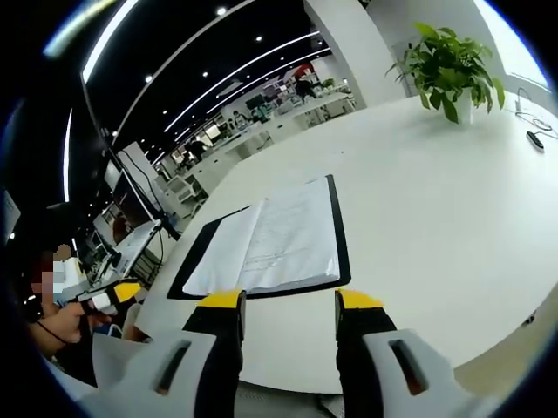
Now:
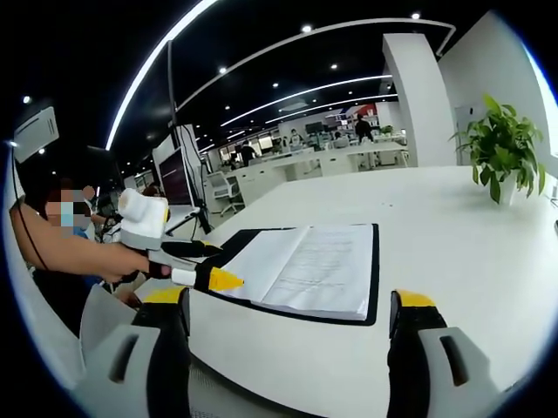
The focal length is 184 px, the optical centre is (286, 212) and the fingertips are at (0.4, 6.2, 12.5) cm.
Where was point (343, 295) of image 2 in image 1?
[309, 259]
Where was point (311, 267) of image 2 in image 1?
[273, 240]
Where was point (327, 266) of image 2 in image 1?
[288, 234]
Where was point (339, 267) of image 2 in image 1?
[300, 231]
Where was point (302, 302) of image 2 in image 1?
[272, 278]
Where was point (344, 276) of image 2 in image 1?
[307, 238]
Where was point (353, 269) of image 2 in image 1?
[314, 228]
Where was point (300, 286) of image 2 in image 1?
[266, 263]
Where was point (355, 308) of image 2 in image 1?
[324, 269]
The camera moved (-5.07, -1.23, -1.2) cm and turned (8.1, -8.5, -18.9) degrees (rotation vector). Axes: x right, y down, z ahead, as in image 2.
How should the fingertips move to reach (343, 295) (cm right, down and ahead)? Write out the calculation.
In image 1: (309, 259)
Lens distortion: too large to triangulate
Estimated depth ≈ 27.0 cm
Right of the camera ≈ 9.3 cm
Down from the camera ≈ 13.6 cm
Offset = (right, down, depth) - fingertips = (9.3, 13.6, 27.0) - (0.4, 6.2, 12.5) = (8.9, 7.4, 14.5) cm
Is that point where the fingertips would close? no
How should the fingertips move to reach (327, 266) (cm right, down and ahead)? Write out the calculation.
In image 1: (288, 234)
Lens distortion: too large to triangulate
Estimated depth ≈ 35.7 cm
Right of the camera ≈ 8.3 cm
Down from the camera ≈ 11.0 cm
Offset = (right, down, depth) - fingertips = (8.3, 11.0, 35.7) - (0.4, 6.2, 12.5) = (7.9, 4.8, 23.2) cm
Is that point where the fingertips would close? no
